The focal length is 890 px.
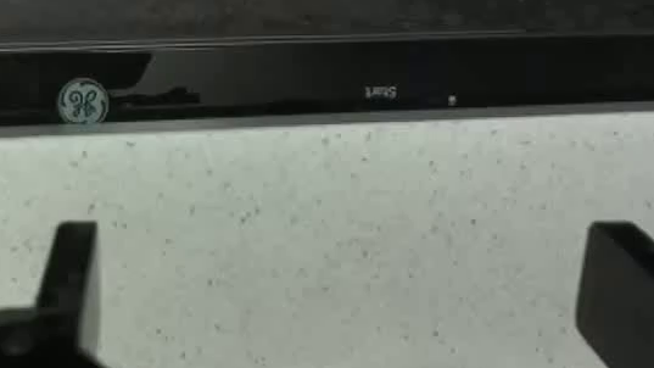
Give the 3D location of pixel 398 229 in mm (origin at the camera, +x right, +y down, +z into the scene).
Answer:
(25, 17, 339)

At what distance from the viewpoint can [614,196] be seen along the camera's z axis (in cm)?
36.4

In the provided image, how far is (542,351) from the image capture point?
36.8 cm

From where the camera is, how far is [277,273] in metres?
0.33

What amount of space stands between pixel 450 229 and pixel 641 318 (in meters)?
0.19

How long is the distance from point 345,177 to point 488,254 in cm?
6.5

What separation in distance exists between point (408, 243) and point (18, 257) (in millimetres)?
141

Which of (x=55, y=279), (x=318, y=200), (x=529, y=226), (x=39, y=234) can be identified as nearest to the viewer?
(x=55, y=279)

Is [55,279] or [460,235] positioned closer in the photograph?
[55,279]

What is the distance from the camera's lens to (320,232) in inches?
12.95

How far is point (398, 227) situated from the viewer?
338mm

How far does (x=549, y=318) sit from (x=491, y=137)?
7.6 cm

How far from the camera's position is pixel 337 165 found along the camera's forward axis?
0.33m

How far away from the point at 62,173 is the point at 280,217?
0.260 ft

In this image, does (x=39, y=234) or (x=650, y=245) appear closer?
(x=650, y=245)

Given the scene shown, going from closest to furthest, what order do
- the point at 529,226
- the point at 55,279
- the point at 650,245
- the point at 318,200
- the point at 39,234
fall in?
the point at 55,279, the point at 650,245, the point at 39,234, the point at 318,200, the point at 529,226

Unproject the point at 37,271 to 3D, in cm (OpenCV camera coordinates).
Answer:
(-9.9, 3.0, 29.8)

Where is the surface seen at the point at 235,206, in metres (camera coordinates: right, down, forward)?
(-0.032, 0.008, 0.317)

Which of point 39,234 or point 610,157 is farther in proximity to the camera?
point 610,157

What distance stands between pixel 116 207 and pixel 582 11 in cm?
109.5

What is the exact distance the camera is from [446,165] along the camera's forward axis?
1.114 ft

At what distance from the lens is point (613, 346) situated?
0.524 feet

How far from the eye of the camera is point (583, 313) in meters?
0.17
